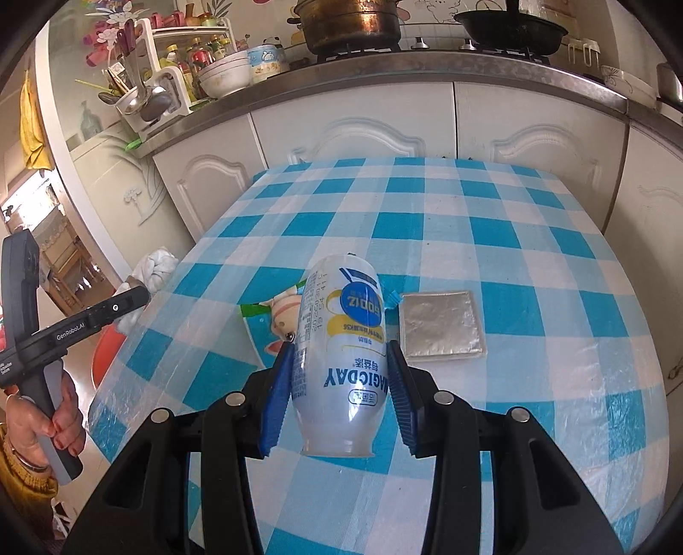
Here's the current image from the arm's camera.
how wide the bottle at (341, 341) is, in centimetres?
3.7 centimetres
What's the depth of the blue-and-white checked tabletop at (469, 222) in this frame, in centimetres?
27.6 centimetres
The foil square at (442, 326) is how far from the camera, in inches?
7.0 inches
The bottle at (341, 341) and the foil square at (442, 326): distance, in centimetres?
10.9 centimetres
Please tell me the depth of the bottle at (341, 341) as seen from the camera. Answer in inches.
3.8 inches
